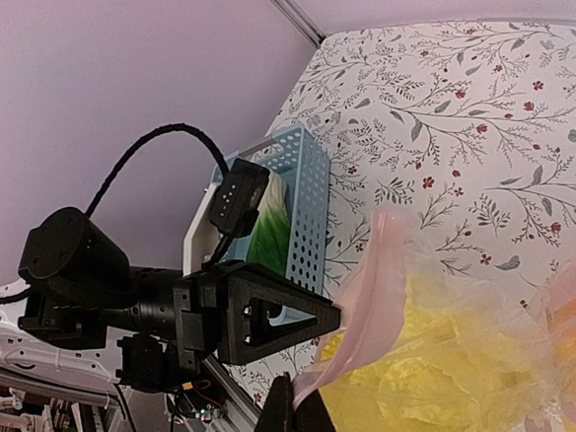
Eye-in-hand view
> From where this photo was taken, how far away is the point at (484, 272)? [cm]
About 31.6 cm from the camera.
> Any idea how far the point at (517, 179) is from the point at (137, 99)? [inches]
About 24.7 in, straight-line.
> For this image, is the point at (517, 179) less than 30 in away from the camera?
Yes
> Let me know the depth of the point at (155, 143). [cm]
Around 61.1 cm.
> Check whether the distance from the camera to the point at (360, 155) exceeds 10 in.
Yes
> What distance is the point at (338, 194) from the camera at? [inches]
Looks like 19.7 in.
